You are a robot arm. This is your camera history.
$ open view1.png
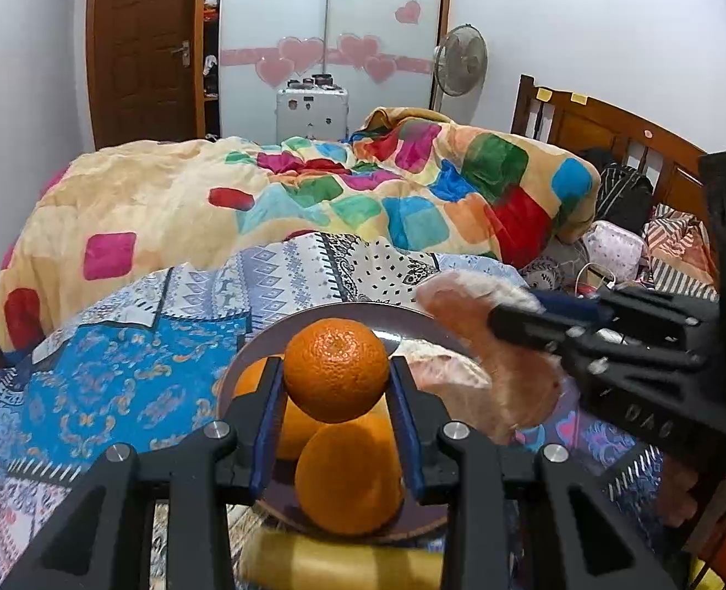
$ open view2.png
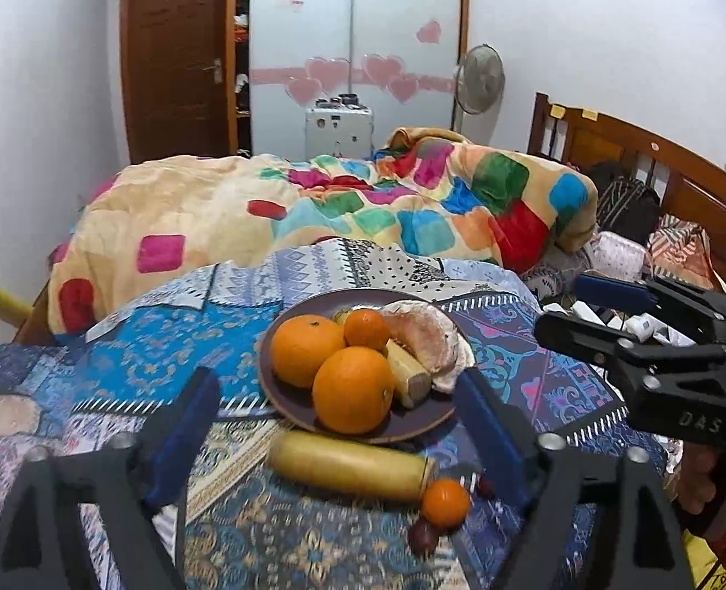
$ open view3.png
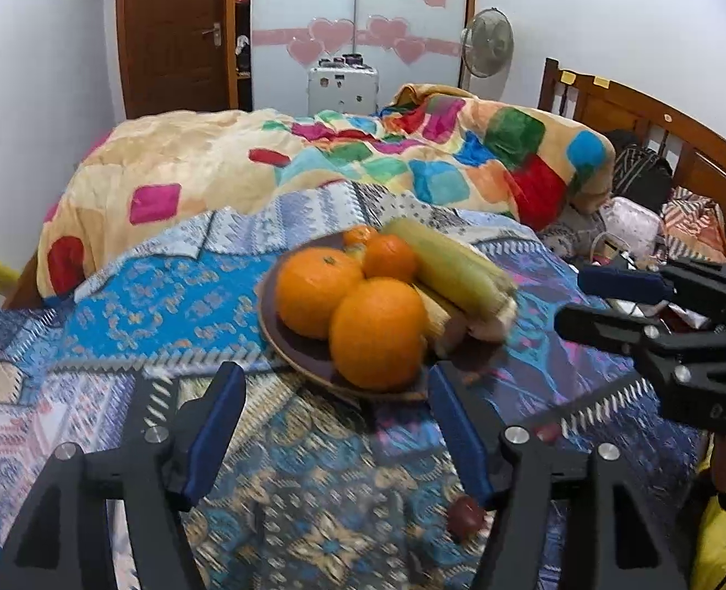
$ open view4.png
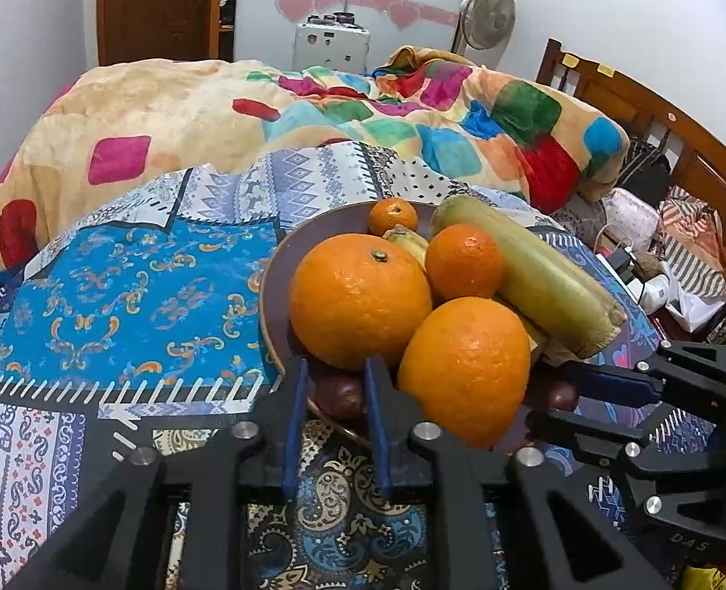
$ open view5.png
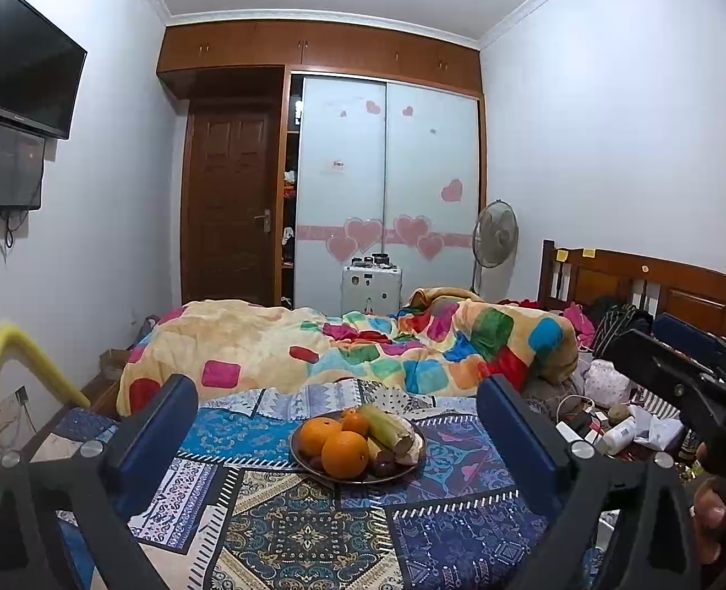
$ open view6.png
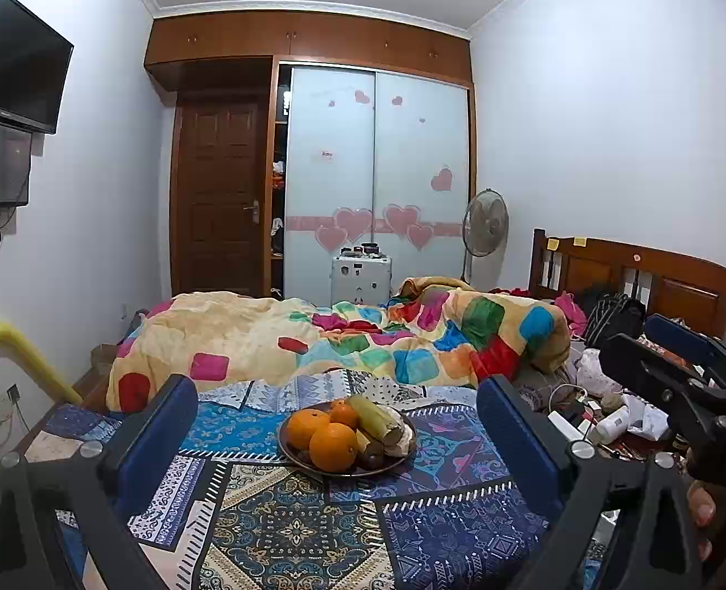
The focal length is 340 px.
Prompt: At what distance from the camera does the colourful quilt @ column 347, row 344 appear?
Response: That's 96.1 cm.

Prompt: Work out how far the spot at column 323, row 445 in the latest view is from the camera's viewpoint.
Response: That's 36.7 cm.

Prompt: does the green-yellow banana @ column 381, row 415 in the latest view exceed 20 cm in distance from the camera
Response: Yes

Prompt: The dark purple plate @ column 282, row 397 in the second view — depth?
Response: Its depth is about 26.0 cm.

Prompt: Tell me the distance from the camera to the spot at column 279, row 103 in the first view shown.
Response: The depth is 142.9 cm.

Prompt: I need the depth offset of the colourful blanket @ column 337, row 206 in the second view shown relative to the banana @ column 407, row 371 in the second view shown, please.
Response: Roughly 47.8 cm.

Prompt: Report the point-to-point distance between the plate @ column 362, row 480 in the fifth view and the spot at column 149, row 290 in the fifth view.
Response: Estimated: 244.8 cm.

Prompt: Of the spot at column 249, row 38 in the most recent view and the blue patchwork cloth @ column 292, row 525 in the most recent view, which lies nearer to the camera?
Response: The blue patchwork cloth @ column 292, row 525 in the most recent view is closer to the camera.

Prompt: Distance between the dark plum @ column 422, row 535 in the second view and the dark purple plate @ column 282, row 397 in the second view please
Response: ~15.3 cm

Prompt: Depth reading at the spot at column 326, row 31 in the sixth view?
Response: That's 193.9 cm.

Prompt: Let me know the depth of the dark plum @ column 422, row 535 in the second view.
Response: Its depth is about 17.1 cm.

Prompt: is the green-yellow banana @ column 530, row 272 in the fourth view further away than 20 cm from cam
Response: No

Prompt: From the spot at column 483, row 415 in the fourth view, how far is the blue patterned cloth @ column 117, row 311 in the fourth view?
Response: About 19.7 cm.

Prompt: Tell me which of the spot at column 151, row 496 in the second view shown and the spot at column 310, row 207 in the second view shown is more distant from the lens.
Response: The spot at column 310, row 207 in the second view shown is farther.

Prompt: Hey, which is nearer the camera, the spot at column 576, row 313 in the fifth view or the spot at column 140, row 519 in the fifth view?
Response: I'd say the spot at column 140, row 519 in the fifth view.

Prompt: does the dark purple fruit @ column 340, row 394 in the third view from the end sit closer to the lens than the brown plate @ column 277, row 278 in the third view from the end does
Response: Yes

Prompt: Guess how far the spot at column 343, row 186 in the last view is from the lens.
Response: It's about 226.7 cm away.

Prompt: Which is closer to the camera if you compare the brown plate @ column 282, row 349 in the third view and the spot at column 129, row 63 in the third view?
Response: That's the brown plate @ column 282, row 349 in the third view.

